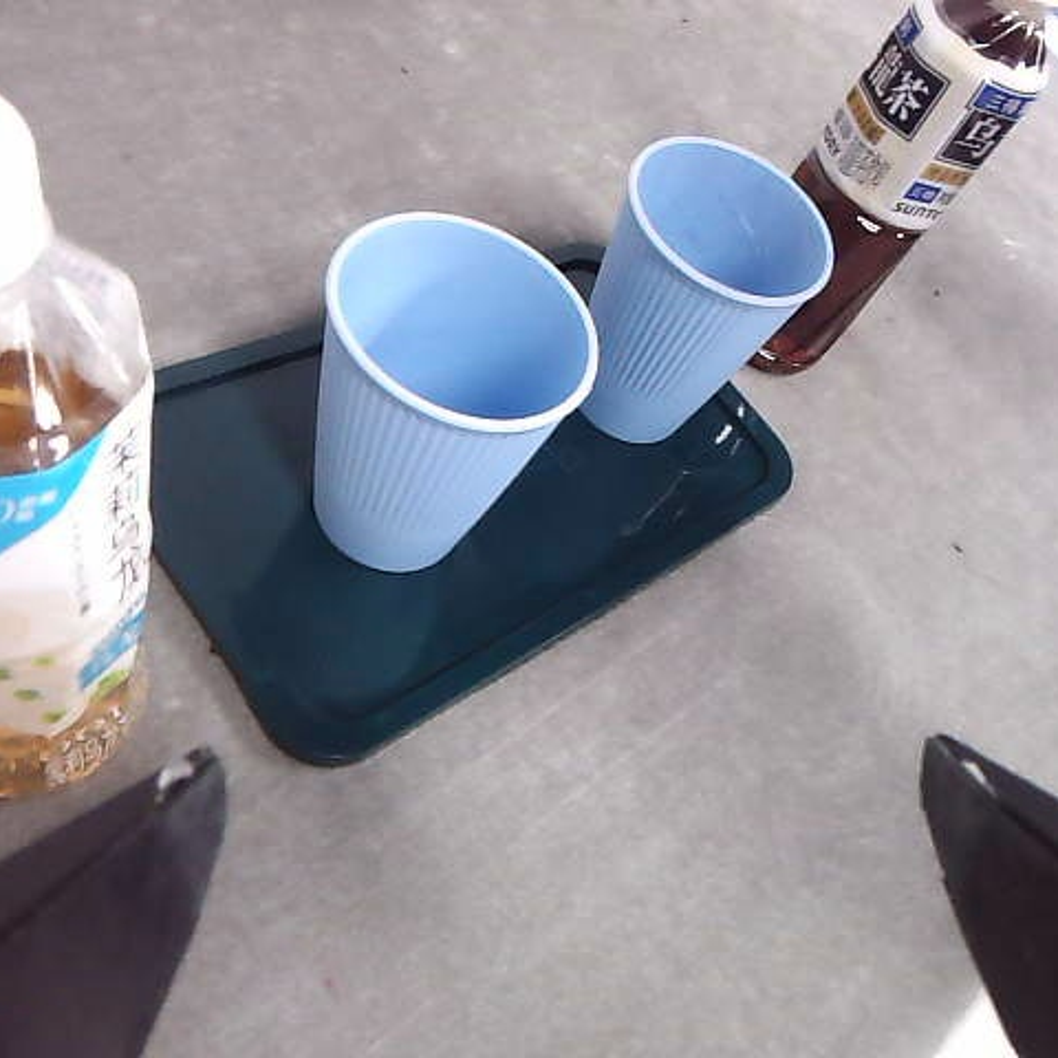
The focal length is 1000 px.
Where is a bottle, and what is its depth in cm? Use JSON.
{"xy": [953, 78], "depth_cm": 37.3}
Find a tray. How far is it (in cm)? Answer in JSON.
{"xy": [342, 651], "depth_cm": 34.7}
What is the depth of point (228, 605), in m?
0.340
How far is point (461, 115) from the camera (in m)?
0.527
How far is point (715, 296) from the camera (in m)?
0.353
